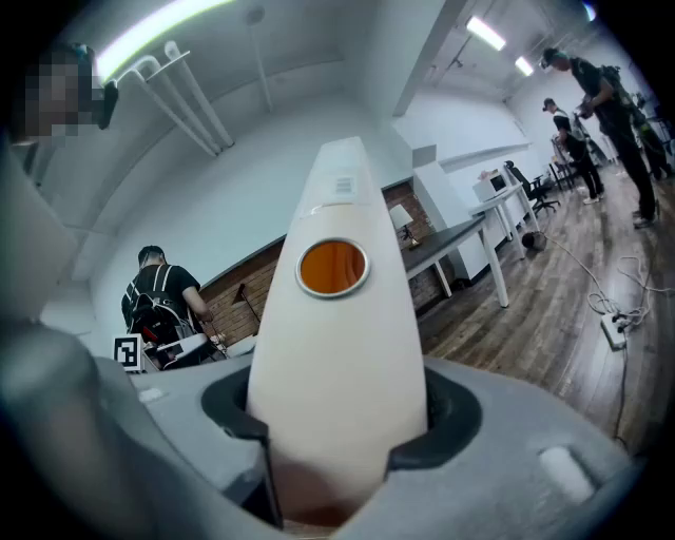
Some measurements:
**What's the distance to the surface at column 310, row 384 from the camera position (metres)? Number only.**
0.06

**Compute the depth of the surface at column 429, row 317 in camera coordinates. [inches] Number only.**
60

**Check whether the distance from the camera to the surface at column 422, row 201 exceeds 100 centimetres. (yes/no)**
Yes

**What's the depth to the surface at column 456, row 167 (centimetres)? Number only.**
178

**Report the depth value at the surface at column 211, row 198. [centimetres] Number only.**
139

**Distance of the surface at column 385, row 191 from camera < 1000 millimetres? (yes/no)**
No

